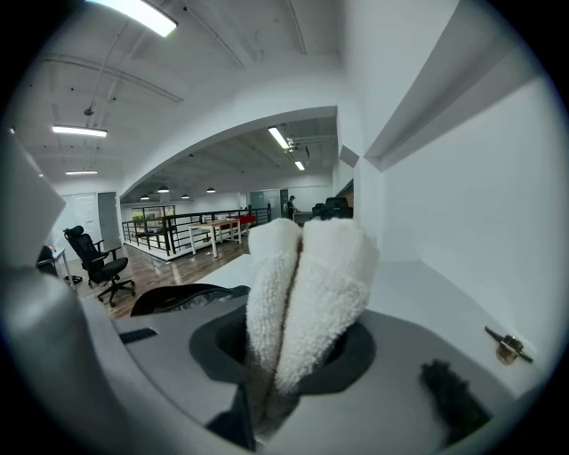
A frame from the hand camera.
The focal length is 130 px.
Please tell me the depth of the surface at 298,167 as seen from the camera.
5.43 m
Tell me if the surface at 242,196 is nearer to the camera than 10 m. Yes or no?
Yes
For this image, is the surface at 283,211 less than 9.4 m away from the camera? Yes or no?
Yes
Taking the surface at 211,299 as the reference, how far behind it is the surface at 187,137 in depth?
1.45 m
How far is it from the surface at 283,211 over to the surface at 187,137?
4.26 m
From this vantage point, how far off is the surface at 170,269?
2.05 m
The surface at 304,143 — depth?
3.21 m
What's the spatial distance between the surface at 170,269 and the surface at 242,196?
3.63 m
